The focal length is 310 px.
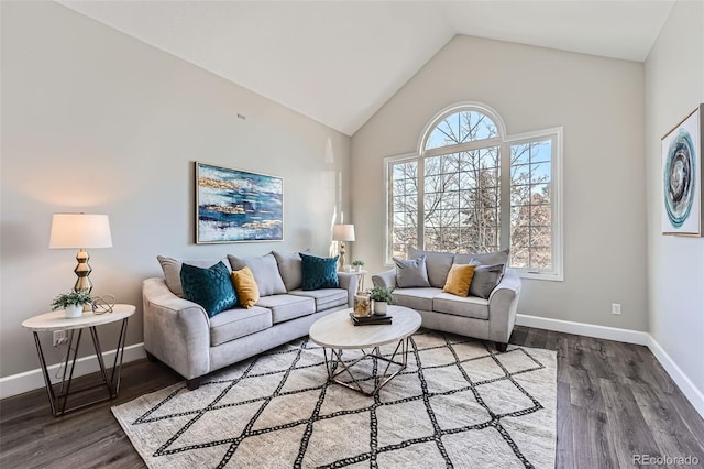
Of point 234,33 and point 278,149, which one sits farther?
point 278,149

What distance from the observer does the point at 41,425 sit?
6.38 feet

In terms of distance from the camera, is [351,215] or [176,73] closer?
[176,73]

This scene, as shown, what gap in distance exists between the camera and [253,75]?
373 centimetres

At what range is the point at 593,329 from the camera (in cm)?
347

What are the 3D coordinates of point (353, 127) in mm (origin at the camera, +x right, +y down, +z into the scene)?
(28, -1832, 5375)

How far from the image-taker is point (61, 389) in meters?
2.39

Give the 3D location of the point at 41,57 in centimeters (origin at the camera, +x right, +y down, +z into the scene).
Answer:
(-239, -136, 242)

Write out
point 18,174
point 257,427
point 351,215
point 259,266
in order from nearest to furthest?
point 257,427
point 18,174
point 259,266
point 351,215

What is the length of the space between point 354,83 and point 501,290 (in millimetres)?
3368

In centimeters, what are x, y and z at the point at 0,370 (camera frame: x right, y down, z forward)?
(-254, 98, 227)

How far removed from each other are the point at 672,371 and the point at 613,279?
1.14 meters

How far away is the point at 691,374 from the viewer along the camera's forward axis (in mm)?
2197

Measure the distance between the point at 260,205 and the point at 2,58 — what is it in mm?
2382

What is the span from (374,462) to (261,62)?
12.8 ft

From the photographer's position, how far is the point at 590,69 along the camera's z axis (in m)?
3.49

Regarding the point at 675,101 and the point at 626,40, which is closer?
the point at 675,101

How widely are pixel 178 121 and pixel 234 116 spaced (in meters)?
0.69

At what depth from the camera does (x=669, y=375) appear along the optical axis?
2.53 metres

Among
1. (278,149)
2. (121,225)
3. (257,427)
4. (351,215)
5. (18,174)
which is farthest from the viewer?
(351,215)

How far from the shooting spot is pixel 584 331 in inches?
138

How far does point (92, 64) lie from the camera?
8.75 ft

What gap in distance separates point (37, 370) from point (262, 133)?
10.3 ft
